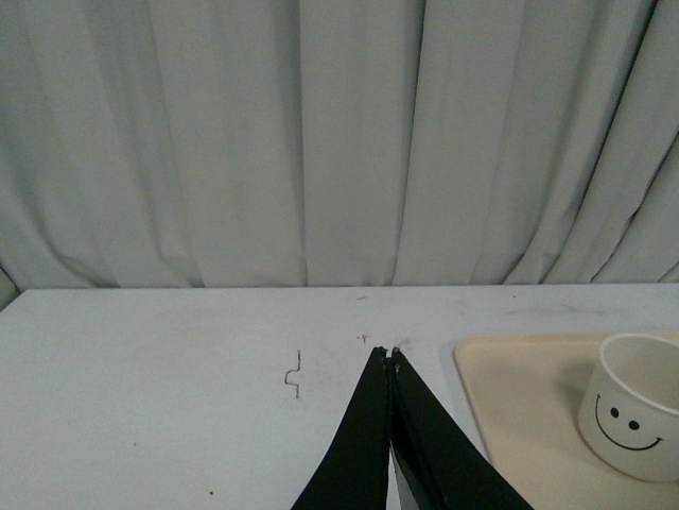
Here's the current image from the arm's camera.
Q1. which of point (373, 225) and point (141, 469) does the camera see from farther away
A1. Out of point (373, 225) and point (141, 469), the one further from the camera is point (373, 225).

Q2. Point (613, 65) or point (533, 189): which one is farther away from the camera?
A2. Of point (613, 65) and point (533, 189), the one with the larger depth is point (533, 189).

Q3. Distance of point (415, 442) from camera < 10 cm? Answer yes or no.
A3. Yes

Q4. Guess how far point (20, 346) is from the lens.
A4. Point (20, 346) sits 49.4 cm from the camera.

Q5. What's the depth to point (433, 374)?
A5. From the viewpoint of this photo, point (433, 374) is 45.7 cm away.

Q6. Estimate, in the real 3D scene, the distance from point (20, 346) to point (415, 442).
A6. The vector from point (20, 346) to point (415, 442) has a length of 57.9 cm.

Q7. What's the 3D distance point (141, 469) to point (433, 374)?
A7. Point (433, 374) lies at a distance from point (141, 469) of about 29.2 cm.

